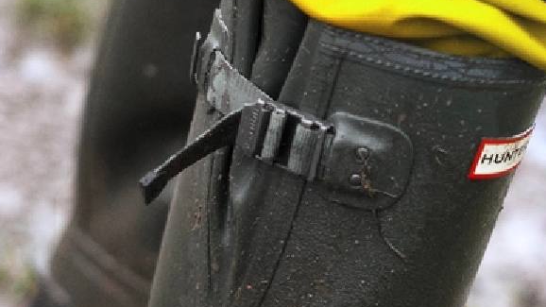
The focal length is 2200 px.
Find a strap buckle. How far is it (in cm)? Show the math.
Pixel: (284, 137)
Opposite edges: (242, 122), (323, 152)
Apparent size = √((323 − 242)² + (152 − 122)²) = 86 px
Physical size ≈ 3.7 cm
Distance = focal length × physical size ÷ apparent size = 2200 × 3.7 ÷ 86 = 94.7 cm
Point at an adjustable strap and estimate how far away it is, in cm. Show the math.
Pixel: (244, 124)
Opposite edges: (206, 100), (332, 141)
Apparent size = √((332 − 206)² + (141 − 100)²) = 133 px
Physical size ≈ 5.6 cm
Distance = focal length × physical size ÷ apparent size = 2200 × 5.6 ÷ 133 = 92.6 cm
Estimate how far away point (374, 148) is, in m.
0.926
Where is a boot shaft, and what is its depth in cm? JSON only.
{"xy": [306, 298], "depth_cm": 95.6}
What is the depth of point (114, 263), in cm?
129.3
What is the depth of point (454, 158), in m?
0.933
